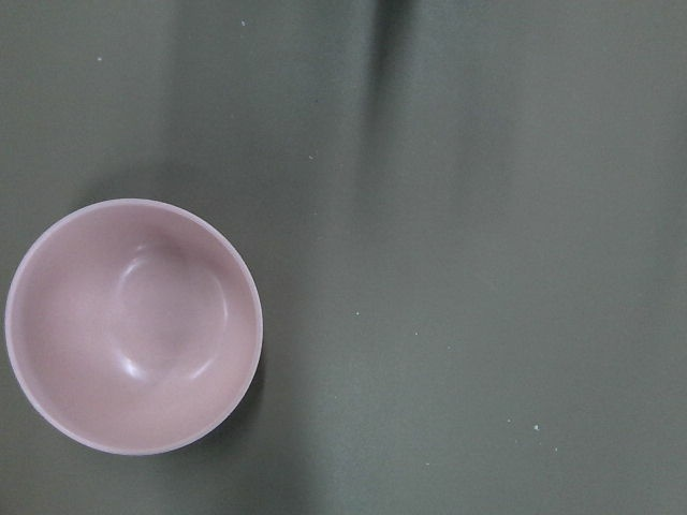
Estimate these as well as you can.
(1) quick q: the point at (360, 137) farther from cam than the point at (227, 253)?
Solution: yes
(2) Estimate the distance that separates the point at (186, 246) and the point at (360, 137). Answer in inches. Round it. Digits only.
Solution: 5
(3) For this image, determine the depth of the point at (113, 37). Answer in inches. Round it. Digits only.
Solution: 12
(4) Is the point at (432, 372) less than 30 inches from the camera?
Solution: yes
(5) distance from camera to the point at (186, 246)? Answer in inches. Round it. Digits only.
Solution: 12
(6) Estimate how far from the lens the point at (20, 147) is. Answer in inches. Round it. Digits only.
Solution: 12
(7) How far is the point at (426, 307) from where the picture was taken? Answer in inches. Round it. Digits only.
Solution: 12
